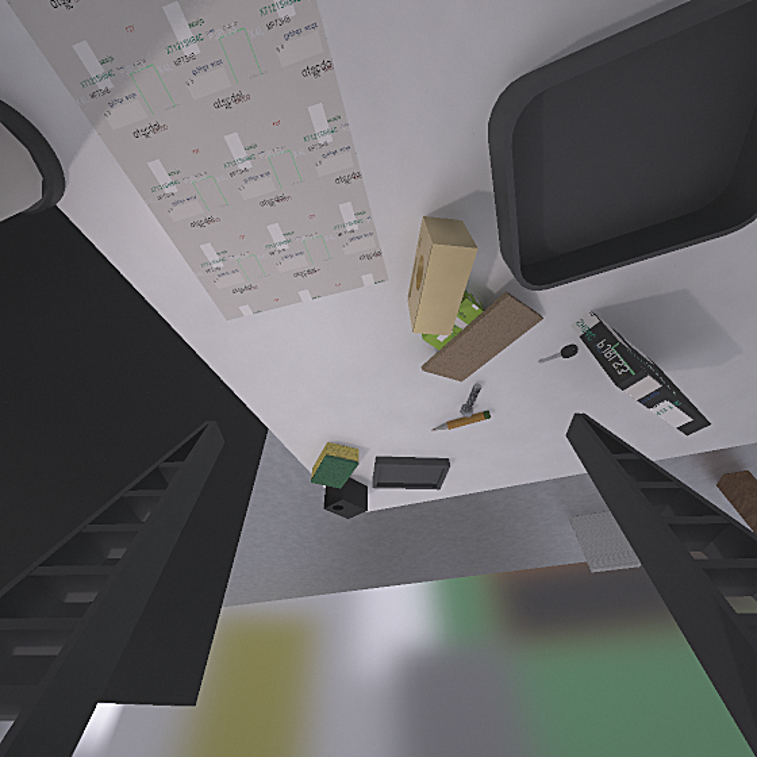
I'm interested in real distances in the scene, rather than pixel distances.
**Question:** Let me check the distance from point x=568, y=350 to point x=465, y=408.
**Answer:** 16.7 cm

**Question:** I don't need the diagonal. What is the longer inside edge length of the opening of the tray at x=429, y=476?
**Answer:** 12.7 cm

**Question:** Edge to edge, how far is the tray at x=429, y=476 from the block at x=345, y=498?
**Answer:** 2.3 cm

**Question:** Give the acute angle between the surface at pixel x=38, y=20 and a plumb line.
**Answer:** 90 degrees

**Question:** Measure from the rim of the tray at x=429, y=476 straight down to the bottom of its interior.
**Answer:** 0.9 cm

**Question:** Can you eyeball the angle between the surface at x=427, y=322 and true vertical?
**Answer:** 90 degrees

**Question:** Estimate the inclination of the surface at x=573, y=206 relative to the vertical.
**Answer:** 90 degrees

